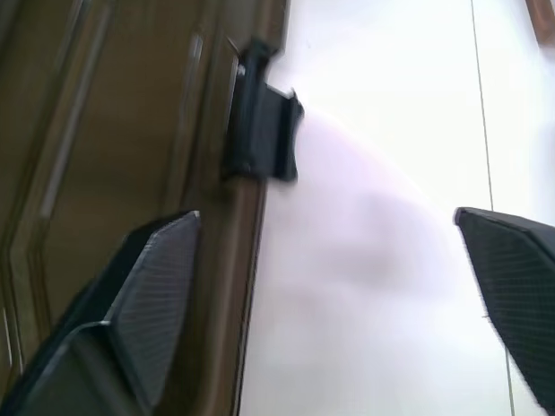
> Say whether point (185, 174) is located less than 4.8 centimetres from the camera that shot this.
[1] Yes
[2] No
[2] No
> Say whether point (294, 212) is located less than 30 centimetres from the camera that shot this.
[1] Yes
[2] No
[1] Yes
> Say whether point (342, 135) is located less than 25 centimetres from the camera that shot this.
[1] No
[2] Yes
[2] Yes
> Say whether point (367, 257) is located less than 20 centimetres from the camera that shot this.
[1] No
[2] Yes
[2] Yes
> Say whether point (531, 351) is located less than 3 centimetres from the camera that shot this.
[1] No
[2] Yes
[1] No
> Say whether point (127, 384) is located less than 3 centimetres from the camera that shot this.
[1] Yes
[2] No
[2] No
